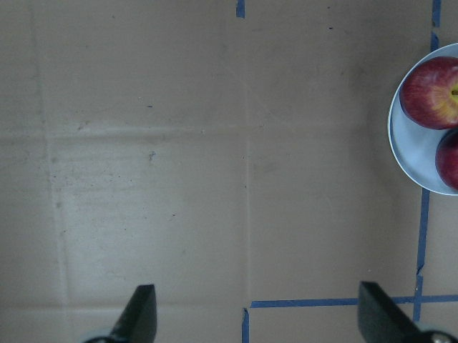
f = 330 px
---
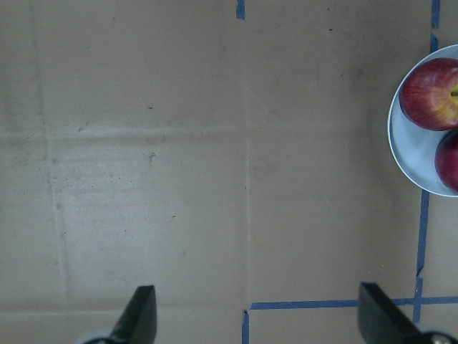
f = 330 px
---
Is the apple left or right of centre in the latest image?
Right.

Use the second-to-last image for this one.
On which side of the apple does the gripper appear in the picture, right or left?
Left.

